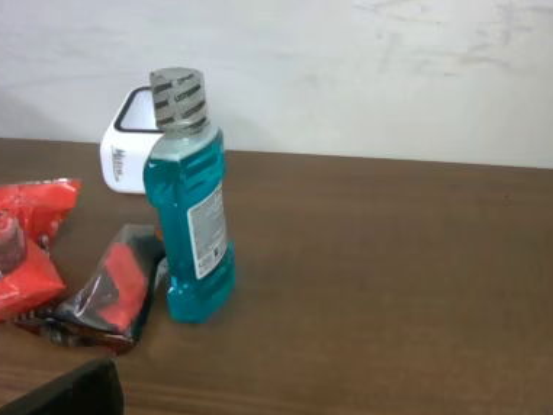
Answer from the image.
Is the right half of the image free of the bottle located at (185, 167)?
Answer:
yes
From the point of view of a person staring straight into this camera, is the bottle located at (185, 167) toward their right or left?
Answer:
right
